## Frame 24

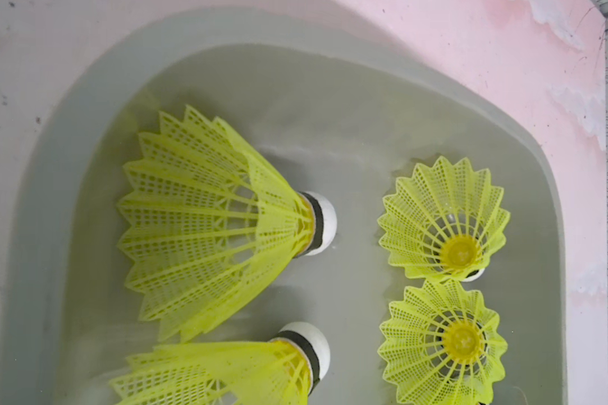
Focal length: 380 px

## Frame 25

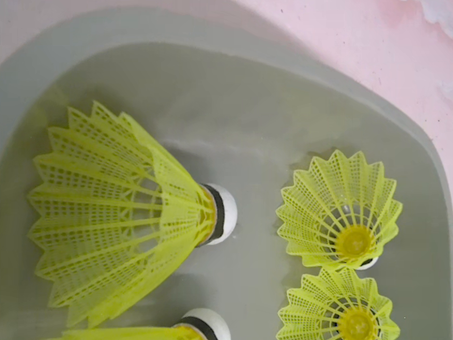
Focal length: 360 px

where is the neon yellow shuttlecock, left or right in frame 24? right
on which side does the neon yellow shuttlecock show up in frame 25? right
